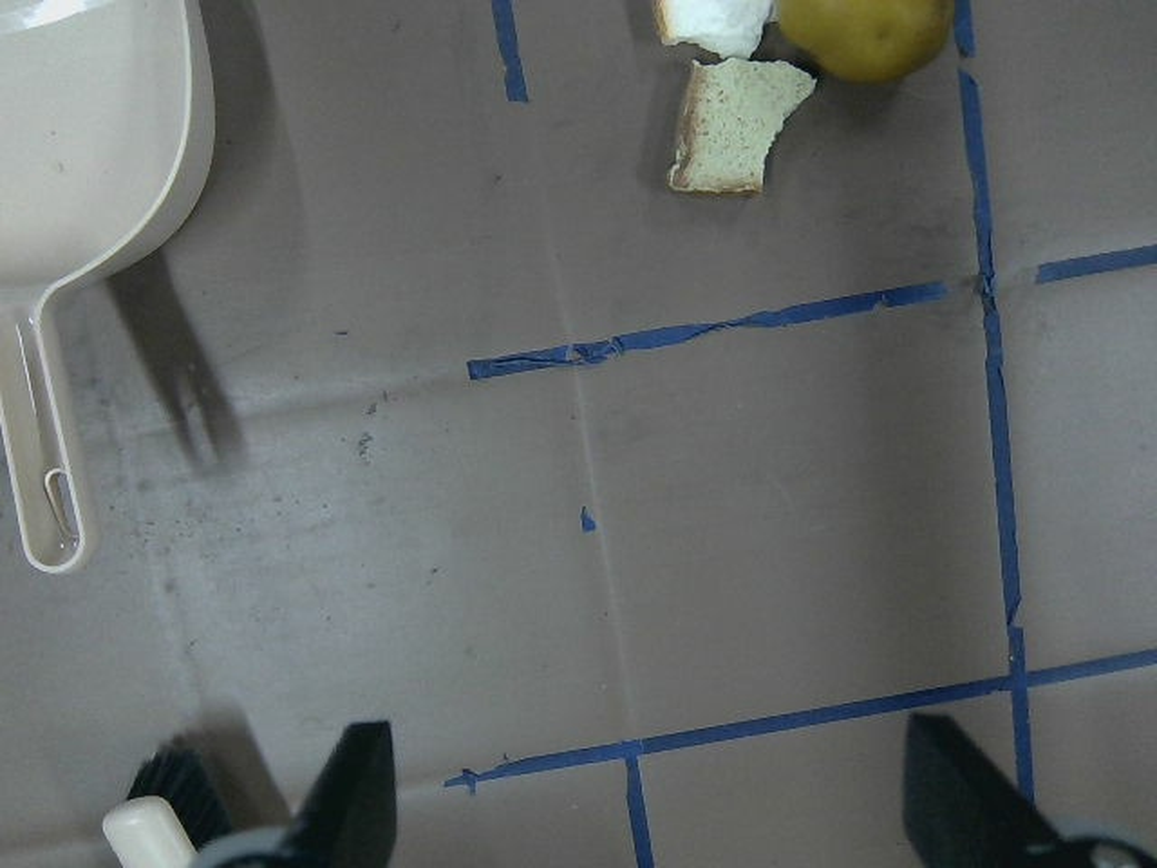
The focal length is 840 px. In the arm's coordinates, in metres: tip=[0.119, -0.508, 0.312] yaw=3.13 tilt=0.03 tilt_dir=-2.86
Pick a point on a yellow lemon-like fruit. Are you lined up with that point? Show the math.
Yellow lemon-like fruit: pixel (865, 40)
Where the gripper would land: (590, 479)
Gap right in the picture ≈ 0.133 m
Gap up in the picture ≈ 0.216 m
Picture right, in the arm's axes = (cos(yaw), sin(yaw)) = (cos(3.13), sin(3.13)) = (-1.000, 0.012)
Picture up, in the arm's axes = (-sin(yaw), cos(yaw)) = (-0.012, -1.000)
Move = gap right · picture right + gap up · picture up = 0.133 · (-1.000, 0.012) + 0.216 · (-0.012, -1.000) = (-0.136, -0.214) m
Goal = tip + move = (0.119, -0.508) + (-0.136, -0.214) = (-0.017, -0.722) m
Length of the move = √((-0.136)² + (-0.214)²) = 0.254 m
Lined up (within 0.02 m)? 0.254 ≥ 0.02, so no
